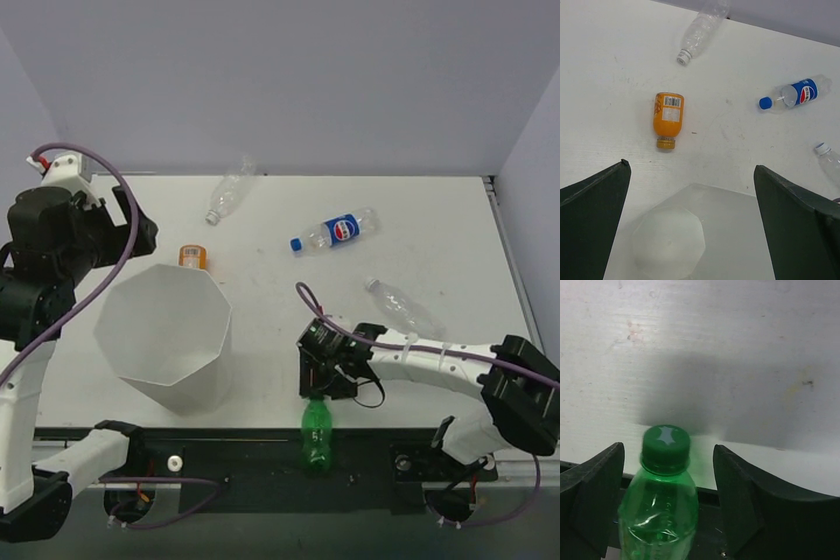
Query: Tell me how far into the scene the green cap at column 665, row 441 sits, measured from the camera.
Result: 14.9 centimeters
